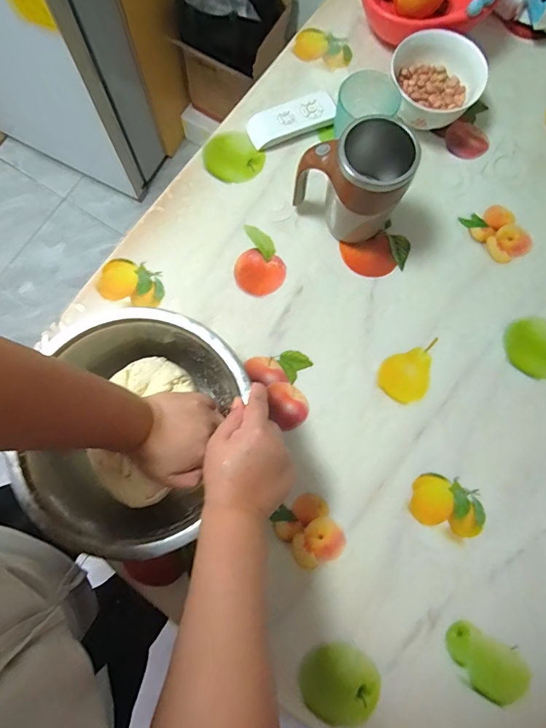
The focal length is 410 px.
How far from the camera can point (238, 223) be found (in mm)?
586

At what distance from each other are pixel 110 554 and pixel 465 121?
758 mm

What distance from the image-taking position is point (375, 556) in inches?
19.15

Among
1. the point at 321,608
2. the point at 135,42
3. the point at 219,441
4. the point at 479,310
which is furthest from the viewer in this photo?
the point at 135,42

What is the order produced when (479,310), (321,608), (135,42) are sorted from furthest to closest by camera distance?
1. (135,42)
2. (479,310)
3. (321,608)

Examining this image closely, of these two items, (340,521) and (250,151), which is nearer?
(340,521)

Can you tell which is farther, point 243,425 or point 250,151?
point 250,151

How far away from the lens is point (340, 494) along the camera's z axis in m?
0.501

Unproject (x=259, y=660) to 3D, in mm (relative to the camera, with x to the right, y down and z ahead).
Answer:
(-10, 203, 268)

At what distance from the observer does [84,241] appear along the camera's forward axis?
1.401 metres

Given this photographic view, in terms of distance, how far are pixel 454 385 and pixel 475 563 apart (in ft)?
0.714

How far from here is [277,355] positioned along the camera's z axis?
0.540 metres

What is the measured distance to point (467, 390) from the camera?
21.22 inches

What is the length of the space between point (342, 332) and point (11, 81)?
156.3 cm

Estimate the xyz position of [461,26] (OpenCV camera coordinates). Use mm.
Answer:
(264, -475, 606)

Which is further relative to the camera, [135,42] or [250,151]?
[135,42]

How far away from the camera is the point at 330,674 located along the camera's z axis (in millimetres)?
452

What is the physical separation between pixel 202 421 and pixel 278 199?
34.6cm

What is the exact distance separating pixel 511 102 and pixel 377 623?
76.2cm

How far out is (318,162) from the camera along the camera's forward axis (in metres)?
0.490

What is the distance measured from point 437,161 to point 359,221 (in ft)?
0.559

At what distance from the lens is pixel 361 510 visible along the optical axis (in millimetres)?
497

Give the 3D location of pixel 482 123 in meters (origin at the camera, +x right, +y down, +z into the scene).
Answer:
(0.317, -0.362, 0.646)
